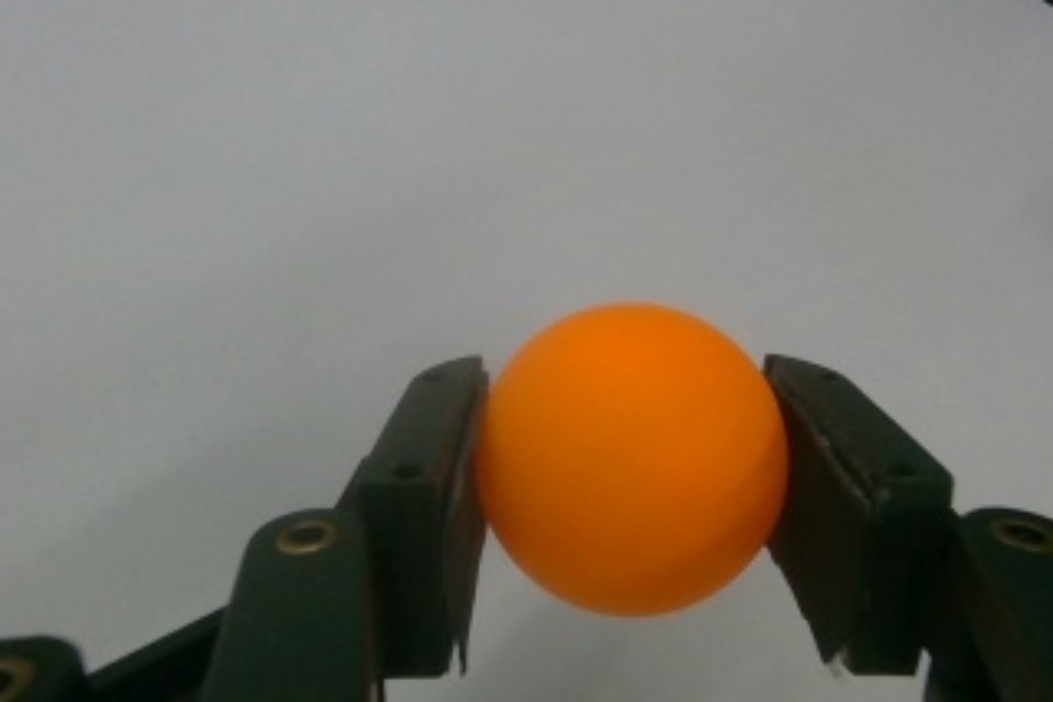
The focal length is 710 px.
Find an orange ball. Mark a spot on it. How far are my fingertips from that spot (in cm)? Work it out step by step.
Where the fingertips would meet: at (619, 411), depth ≈ 11.2 cm
Orange ball: at (634, 431), depth ≈ 7.0 cm
Ahead = object depth − fingertip depth = 7.0 − 11.2 = -4.2 cm
Right of the fingertips ≈ -0.2 cm
Down from the fingertips ≈ -0.1 cm
Distance = √(ahead² + right² + down²) = √((-4.2)² + (-0.2)² + (-0.1)²) = 4.2 cm
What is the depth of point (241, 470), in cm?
16.5
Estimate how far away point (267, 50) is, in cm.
25.4
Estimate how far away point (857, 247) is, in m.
0.25
